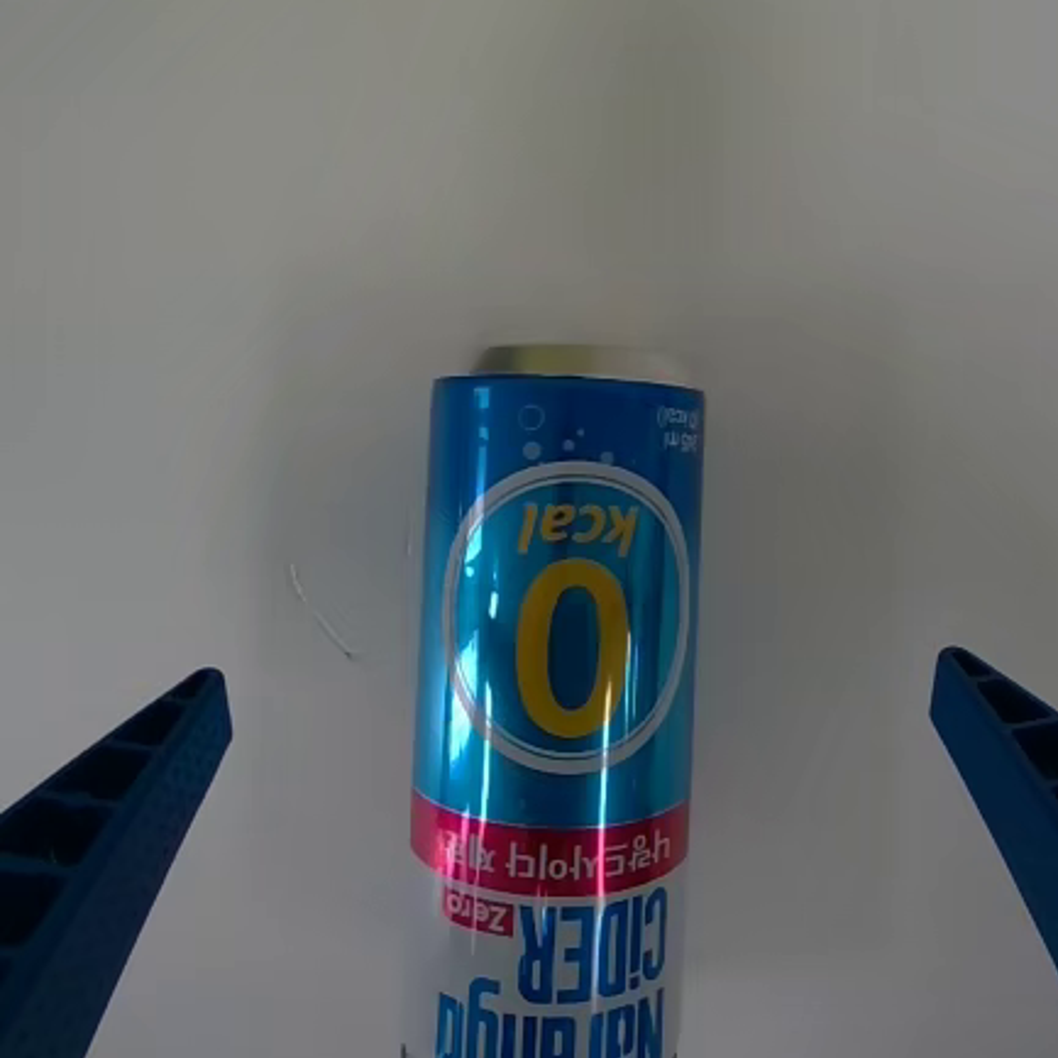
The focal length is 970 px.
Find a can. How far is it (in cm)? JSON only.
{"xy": [558, 751], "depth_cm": 16.0}
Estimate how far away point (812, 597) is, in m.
0.21
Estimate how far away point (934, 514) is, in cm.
20.8
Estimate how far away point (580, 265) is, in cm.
21.7
